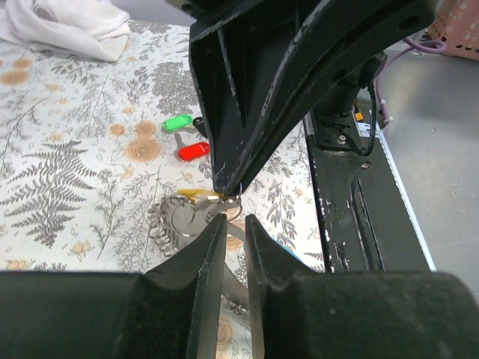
1. Which direction should the gripper move sideways to give the green key at (180, 121) a wide berth?
Options: left | right
right
2. Alignment check: must the red key at (198, 149) move left or right in the picture to be in line with the fixed gripper?
Options: right | left
right
3. Is the gripper's fingertip position short of the green key at (180, 121) after moving 35 cm forward?
Options: Yes | No
No
